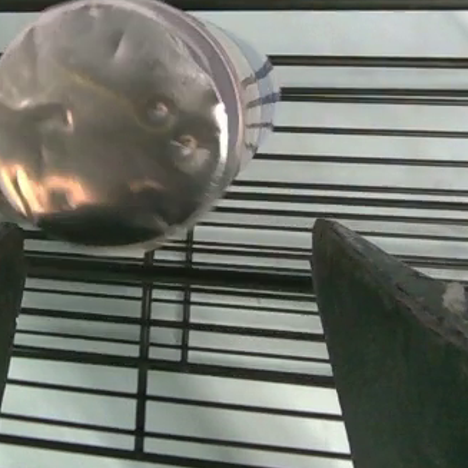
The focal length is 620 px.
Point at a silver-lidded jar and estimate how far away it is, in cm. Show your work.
Position in the image: (116, 116)
Edges: (40, 229), (190, 16)
Apparent span = √((190 - 40)² + (229 - 16)²) = 261 px
Actual span ≈ 5.6 cm
Depth = focal length × actual span / apparent span = 620 × 5.6 / 261 = 13.3 cm
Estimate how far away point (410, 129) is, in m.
0.398
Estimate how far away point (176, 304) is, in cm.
42.2
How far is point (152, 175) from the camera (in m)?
0.130
